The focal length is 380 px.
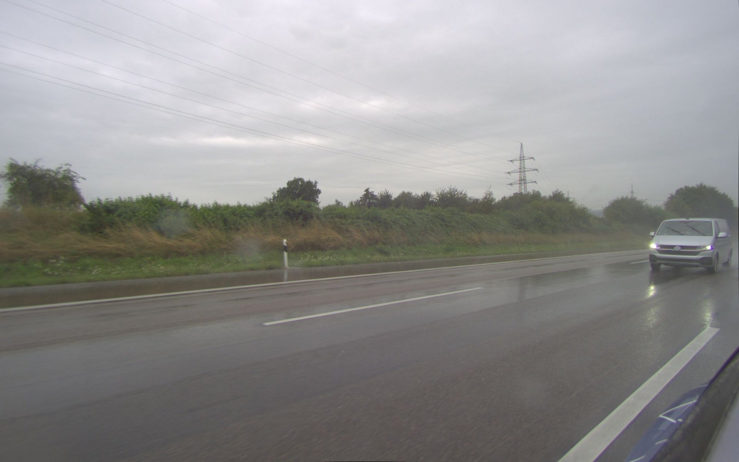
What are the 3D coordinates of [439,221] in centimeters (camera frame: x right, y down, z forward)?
(549, -38, 2800)

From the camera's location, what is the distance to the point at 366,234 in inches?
877

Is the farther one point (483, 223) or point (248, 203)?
point (483, 223)

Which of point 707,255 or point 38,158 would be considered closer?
point 707,255

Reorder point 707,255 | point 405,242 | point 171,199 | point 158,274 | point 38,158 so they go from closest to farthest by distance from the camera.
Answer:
point 158,274, point 707,255, point 171,199, point 405,242, point 38,158

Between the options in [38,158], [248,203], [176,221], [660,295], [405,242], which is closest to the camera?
[660,295]

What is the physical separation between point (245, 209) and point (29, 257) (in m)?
8.88

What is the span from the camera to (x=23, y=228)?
13.5m

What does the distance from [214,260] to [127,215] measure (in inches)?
170

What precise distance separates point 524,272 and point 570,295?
4.57 metres

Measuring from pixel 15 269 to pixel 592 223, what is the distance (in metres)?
54.5

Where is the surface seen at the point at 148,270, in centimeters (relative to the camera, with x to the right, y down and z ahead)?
(-678, 132, 1199)

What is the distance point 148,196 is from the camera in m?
17.8

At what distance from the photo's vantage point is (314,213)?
73.4 ft

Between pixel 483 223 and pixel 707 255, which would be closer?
pixel 707 255

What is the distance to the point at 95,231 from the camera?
48.5 feet

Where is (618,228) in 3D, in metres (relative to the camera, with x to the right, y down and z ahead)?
(33.99, 0.20, 51.11)

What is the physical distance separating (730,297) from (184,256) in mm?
16464

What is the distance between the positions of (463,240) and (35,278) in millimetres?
23196

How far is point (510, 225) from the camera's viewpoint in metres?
35.2

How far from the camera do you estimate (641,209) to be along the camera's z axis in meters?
61.5

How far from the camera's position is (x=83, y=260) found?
13.0 meters

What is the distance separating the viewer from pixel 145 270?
1197cm
